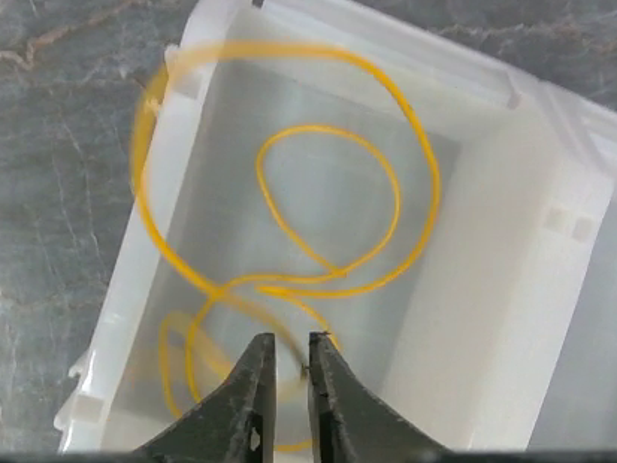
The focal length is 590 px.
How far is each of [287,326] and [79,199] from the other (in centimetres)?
9.4

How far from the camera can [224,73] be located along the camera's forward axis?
0.746 feet

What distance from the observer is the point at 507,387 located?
0.564 feet

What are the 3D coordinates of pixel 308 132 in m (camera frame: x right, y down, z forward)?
(0.000, -0.039, 0.236)

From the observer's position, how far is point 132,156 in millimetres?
225

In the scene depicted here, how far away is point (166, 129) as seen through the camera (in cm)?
15.2

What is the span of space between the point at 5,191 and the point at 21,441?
9.6 centimetres

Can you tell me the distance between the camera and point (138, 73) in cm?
22.5

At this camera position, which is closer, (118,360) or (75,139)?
(118,360)

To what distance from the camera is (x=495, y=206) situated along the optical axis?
19.9 centimetres

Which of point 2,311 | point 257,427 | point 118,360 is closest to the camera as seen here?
point 257,427

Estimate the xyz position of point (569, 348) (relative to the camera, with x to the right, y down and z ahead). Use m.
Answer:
(0.118, 0.053, 0.260)

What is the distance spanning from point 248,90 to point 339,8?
0.157ft

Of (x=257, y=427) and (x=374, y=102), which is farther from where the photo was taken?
(x=374, y=102)

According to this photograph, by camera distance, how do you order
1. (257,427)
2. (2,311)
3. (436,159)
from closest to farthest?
(257,427), (2,311), (436,159)

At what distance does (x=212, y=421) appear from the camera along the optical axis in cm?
8.9

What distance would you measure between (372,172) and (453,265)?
0.167 ft

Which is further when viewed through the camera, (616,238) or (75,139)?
(616,238)

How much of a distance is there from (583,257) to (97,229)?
17.0cm

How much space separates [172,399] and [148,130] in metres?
0.105

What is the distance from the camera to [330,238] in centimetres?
23.9

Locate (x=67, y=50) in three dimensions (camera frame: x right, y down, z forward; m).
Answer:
(-0.089, -0.067, 0.220)

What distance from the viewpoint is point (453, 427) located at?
7.00 inches
